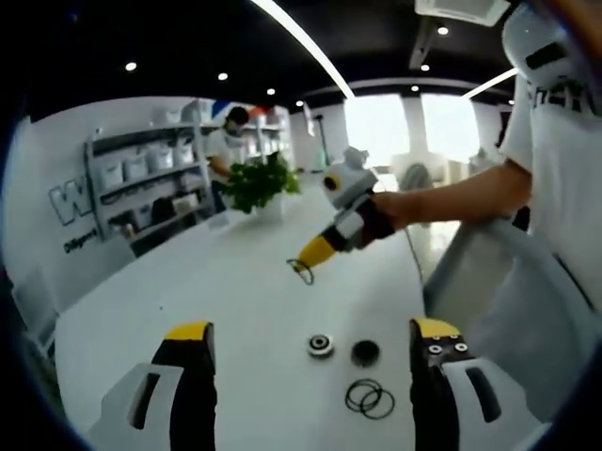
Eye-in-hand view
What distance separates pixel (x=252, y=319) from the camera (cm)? about 35 centimetres
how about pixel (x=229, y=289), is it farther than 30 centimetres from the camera yep
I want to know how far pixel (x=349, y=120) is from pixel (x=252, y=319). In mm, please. about 5355 millimetres
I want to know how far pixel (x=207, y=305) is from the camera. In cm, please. about 40 centimetres
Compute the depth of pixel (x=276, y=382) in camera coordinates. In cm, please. about 22 centimetres
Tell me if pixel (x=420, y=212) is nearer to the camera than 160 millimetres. nope
